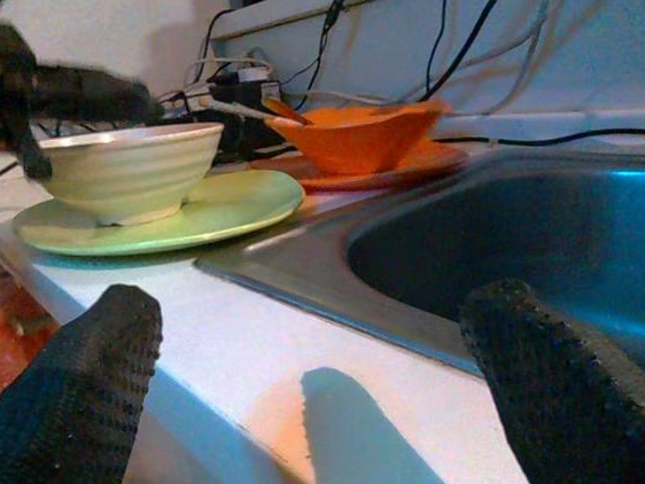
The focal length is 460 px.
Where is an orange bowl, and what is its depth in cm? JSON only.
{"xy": [358, 140], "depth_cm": 41.7}
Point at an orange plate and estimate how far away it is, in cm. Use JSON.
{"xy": [450, 159], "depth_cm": 40.9}
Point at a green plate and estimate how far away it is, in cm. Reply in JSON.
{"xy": [231, 205], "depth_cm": 35.9}
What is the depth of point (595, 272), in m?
0.431
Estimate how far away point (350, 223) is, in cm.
32.2
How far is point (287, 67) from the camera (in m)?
0.808
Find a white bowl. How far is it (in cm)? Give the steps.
Location: (125, 177)
Edges: (44, 185), (208, 169)
Size in pixels = sqrt((208 - 44)^2 + (185 - 169)^2) = 165 px
Physical size ≈ 10.9 cm
Depth = focal length * physical size / size in pixels = 460 * 10.9 / 165 = 30.4 cm
